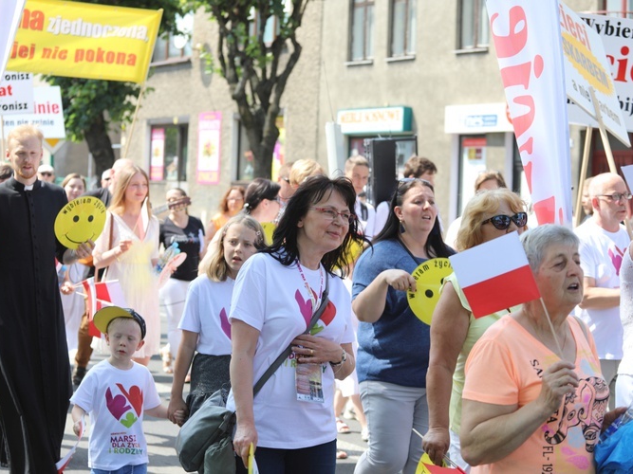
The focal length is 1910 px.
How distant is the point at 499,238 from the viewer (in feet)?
19.9

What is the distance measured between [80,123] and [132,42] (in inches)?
790

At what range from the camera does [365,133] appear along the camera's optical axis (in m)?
42.2

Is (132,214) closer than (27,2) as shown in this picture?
Yes

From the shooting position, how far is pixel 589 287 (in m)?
11.7

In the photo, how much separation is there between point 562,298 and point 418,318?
288cm

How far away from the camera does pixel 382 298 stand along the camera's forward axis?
876 centimetres

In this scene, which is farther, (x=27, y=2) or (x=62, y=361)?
(x=27, y=2)

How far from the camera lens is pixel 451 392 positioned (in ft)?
24.7

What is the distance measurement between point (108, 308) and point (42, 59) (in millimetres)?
9434

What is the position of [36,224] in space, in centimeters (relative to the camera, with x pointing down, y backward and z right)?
(-7, -1095, -160)

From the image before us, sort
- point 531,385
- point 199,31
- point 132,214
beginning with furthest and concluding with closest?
point 199,31, point 132,214, point 531,385

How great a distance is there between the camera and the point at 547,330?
20.4 feet

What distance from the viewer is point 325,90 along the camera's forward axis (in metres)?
44.1

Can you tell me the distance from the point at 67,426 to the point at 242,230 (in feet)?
18.3

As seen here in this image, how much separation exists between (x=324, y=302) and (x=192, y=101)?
44.2 meters

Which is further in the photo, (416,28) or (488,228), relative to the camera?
(416,28)

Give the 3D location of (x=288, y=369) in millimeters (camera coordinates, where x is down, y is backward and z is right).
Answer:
(507, -7334, -105)

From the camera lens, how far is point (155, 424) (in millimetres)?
15031

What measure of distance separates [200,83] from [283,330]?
4368 centimetres

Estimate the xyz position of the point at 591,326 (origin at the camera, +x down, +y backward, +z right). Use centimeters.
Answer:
(56, -1186, 171)

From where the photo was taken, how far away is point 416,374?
922 cm

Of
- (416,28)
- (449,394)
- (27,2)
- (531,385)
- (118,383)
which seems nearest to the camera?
(531,385)
